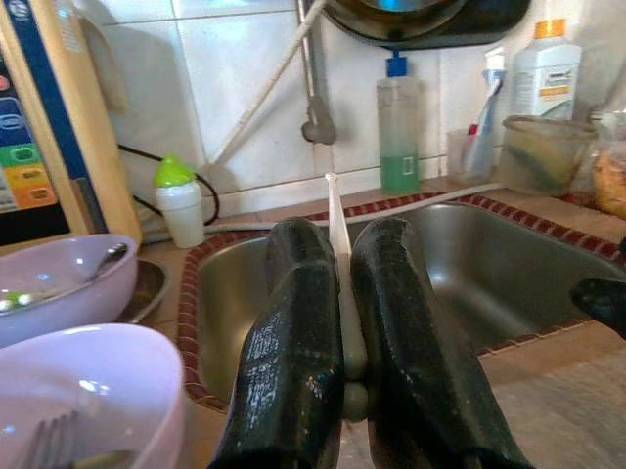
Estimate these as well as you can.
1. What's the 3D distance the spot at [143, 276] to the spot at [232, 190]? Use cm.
around 24.5 centimeters
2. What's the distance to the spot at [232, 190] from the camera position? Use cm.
around 58.5 centimeters
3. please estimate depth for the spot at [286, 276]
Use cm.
around 7.2 centimeters
